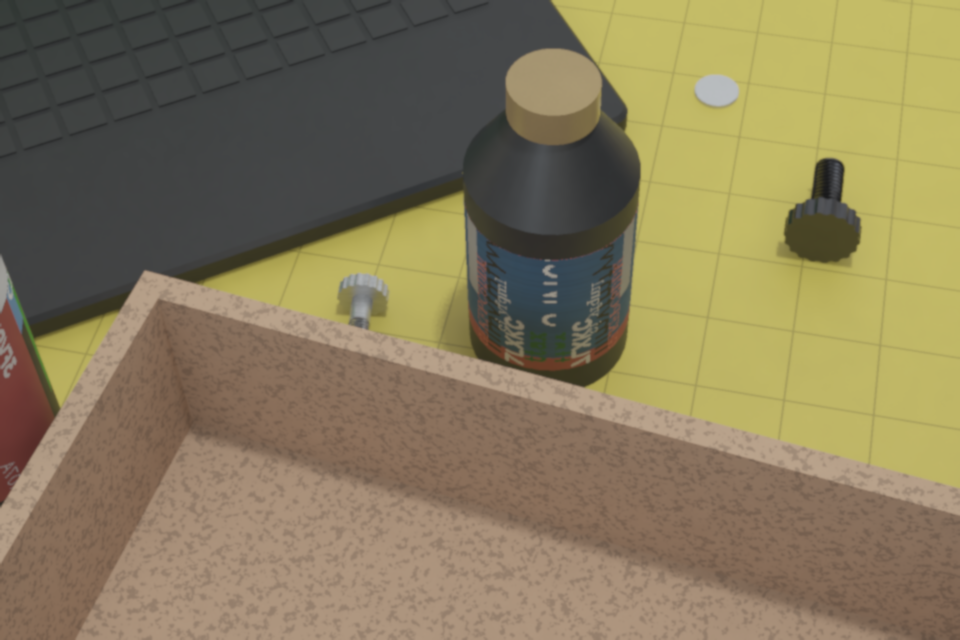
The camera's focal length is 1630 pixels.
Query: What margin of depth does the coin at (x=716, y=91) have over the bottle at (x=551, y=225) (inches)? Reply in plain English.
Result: The coin at (x=716, y=91) is farther from the camera than the bottle at (x=551, y=225) by 6.4 inches.
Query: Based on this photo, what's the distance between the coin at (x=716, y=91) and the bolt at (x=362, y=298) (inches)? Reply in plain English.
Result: The coin at (x=716, y=91) and the bolt at (x=362, y=298) are 7.3 inches apart.
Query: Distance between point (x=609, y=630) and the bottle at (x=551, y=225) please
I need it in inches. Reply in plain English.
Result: A string stretched from point (x=609, y=630) to the bottle at (x=551, y=225) would measure 5.3 inches.
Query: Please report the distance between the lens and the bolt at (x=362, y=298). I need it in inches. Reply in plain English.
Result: The photo places the bolt at (x=362, y=298) at a depth of 23.9 inches.
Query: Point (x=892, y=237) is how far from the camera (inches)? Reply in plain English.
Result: Point (x=892, y=237) has a depth from the camera of 25.1 inches.
